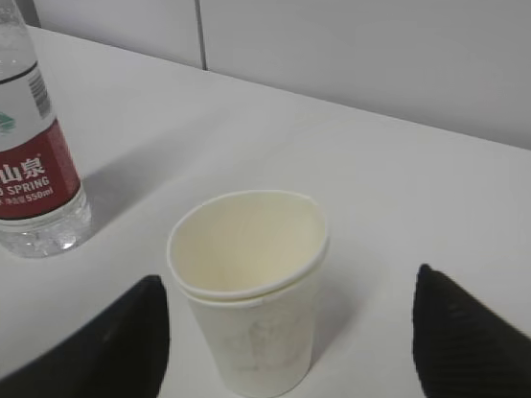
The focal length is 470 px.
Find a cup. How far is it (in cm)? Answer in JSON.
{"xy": [246, 253], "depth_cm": 25.7}
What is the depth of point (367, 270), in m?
0.321
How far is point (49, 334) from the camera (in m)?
0.284
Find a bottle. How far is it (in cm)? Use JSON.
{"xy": [39, 216], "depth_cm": 31.4}
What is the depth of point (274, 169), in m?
0.426
